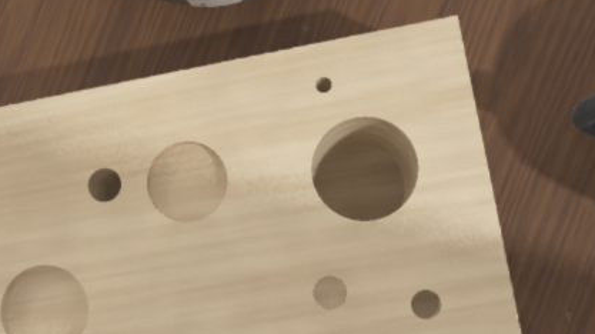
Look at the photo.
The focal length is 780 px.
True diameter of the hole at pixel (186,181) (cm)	3.3
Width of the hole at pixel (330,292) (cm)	1.3
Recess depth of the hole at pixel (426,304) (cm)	0.9
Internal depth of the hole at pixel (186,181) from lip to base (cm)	0.6
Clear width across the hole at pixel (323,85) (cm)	0.7
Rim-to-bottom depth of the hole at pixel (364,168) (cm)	5.4
